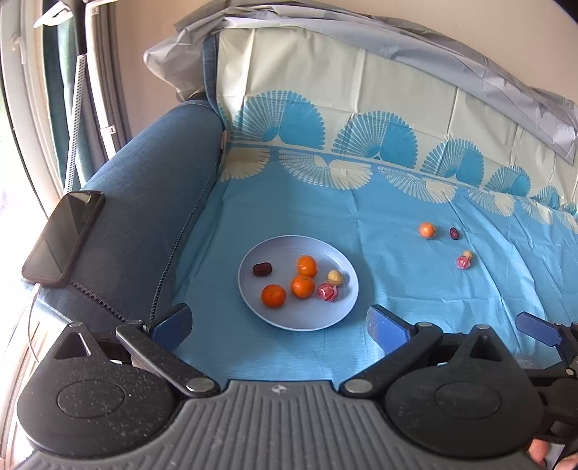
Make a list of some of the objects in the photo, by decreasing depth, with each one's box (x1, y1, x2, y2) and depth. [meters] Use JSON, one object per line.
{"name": "gray curtain", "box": [95, 3, 131, 150], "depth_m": 0.656}
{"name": "blue patterned tablecloth", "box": [174, 95, 578, 385], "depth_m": 0.555}
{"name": "small orange fruit", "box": [419, 222, 435, 239], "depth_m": 0.552}
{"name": "red wrapped candy", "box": [456, 255, 470, 270], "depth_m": 0.487}
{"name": "dark red date", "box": [253, 262, 272, 277], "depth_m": 0.450}
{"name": "small orange fruit", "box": [297, 255, 318, 277], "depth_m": 0.446}
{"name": "small orange fruit", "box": [291, 274, 315, 299], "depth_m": 0.419}
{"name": "red wrapped candy", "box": [318, 282, 338, 302], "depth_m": 0.418}
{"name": "light blue plate", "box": [238, 235, 359, 331], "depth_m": 0.410}
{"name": "small orange fruit", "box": [261, 284, 286, 308], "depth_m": 0.401}
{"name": "black smartphone", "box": [22, 191, 104, 287], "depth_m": 0.229}

